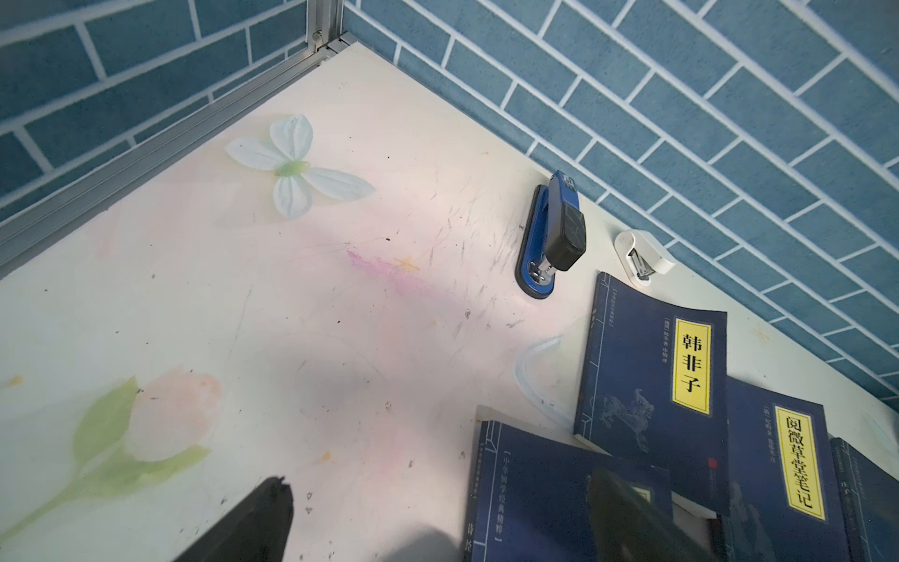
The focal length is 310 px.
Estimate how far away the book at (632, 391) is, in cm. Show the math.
Real size ≈ 13.7 cm
Edge pixels: (580, 383), (727, 406)
Apparent size = √((727 − 580)² + (406 − 383)²) = 149 px
Distance from the camera = focal length × real size / apparent size = 310 × 13.7 / 149 = 28.5 cm
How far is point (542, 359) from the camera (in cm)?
27.5
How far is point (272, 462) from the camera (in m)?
0.18
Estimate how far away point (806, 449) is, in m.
0.31
